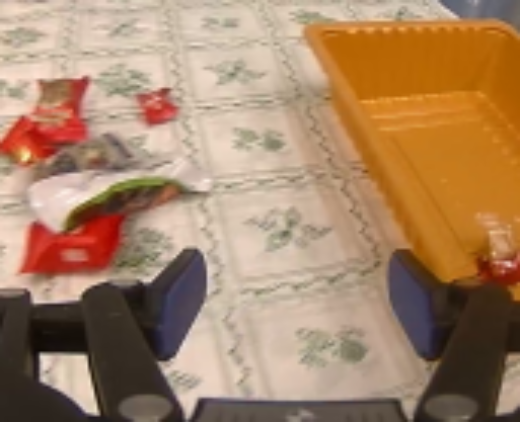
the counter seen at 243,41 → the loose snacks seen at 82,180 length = 0.24 metres
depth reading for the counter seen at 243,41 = 0.47 metres
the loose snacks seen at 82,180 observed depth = 0.30 metres
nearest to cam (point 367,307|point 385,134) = point 367,307
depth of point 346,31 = 0.39 metres
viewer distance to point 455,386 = 0.07 metres
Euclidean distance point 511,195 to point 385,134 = 0.11 metres
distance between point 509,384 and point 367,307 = 0.10 metres
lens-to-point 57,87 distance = 0.37 metres
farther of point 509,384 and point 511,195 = point 511,195
